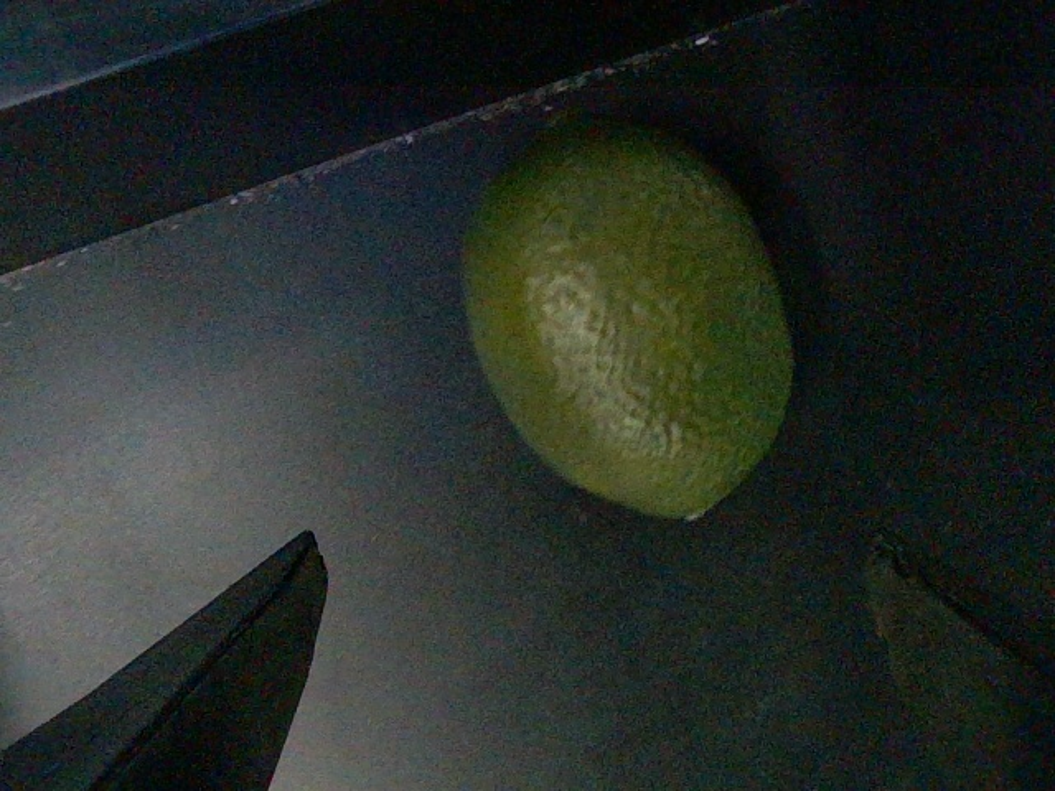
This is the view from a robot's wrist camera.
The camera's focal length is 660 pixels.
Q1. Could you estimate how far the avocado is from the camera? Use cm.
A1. 11.4 cm.

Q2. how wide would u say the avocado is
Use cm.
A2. 7.8 cm.

